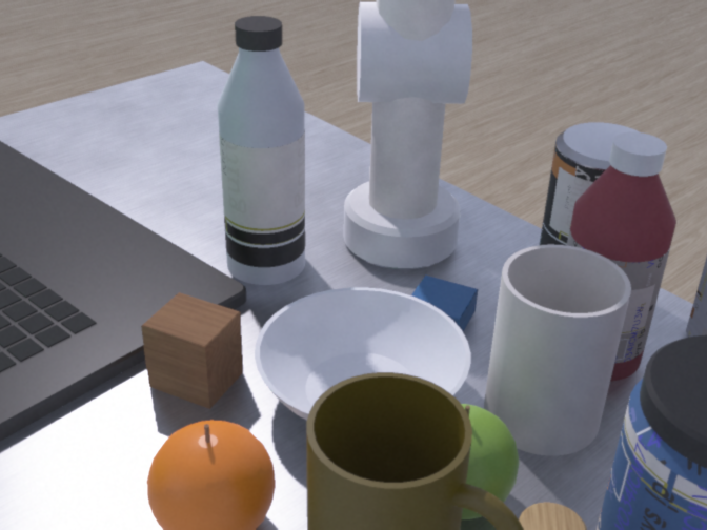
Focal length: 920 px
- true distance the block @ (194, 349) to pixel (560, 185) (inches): 10.0
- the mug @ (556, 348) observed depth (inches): 19.0
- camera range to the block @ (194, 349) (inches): 20.8
